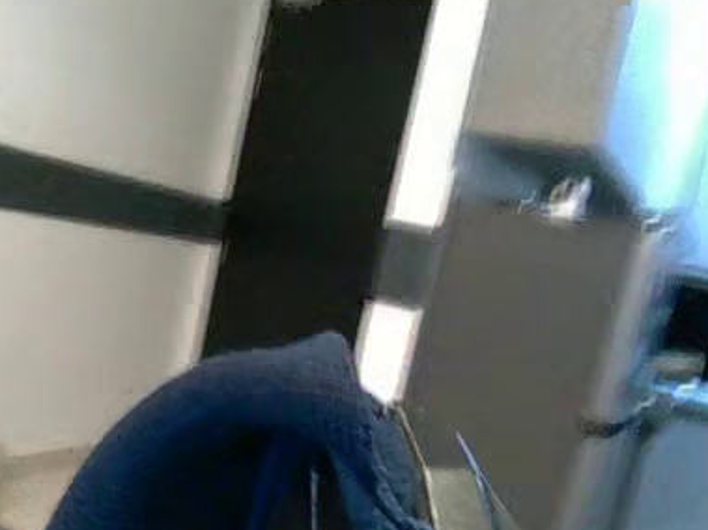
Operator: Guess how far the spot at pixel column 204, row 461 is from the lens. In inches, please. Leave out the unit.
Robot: 3
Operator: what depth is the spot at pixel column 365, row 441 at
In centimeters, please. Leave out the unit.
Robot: 8
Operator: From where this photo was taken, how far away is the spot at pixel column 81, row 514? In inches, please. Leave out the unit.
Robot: 3
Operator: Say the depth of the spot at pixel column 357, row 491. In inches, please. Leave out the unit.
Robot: 3
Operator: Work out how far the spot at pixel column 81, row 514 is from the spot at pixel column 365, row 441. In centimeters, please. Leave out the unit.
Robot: 3
